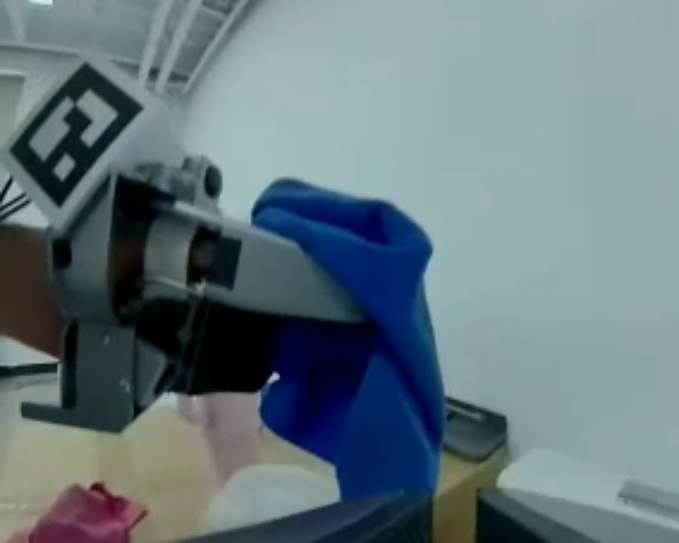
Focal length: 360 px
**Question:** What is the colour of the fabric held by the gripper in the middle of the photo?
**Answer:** Blue

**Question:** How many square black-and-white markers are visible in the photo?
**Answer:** One marker

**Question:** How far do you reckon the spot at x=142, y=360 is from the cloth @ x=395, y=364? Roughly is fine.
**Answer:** around 0.13 m

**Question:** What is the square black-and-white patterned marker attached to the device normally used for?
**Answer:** It is normally used to help a camera track the position and orientation of the device.

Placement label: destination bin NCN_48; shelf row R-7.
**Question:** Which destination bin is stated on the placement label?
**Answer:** The stated destination bin is NCN_48.

